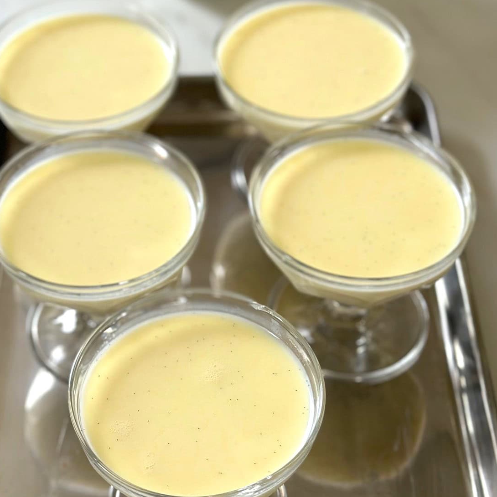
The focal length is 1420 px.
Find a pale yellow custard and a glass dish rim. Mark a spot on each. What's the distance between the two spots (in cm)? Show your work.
Pale yellow custard: at (196, 404), depth ≈ 56.0 cm
Glass dish rim: at (227, 306), depth ≈ 59.5 cm
Difference in the image plane ≈ 3.9 cm
Depth difference = 59.5 - 56.0 = 3.5 cm
Straight-line distance = √(difference in the image plane² + depth difference²) = √(3.9² + 3.5²) = 5.2 cm
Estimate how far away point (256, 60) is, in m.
0.71
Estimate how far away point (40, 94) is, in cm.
70.0
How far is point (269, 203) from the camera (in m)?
0.64
